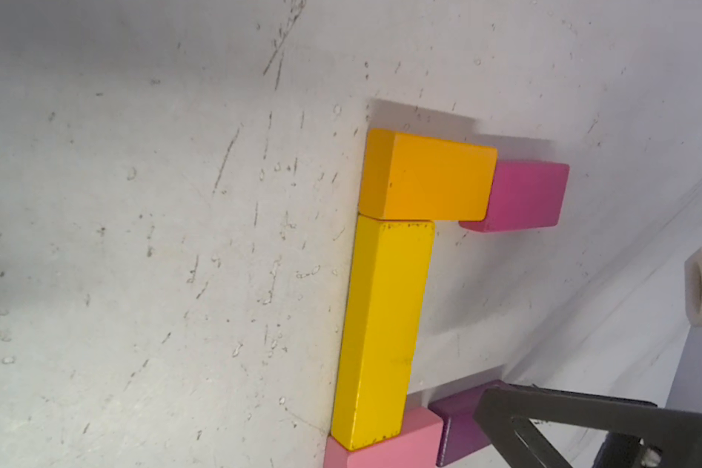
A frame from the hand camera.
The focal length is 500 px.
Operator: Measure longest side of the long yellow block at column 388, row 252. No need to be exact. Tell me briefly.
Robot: around 9 cm
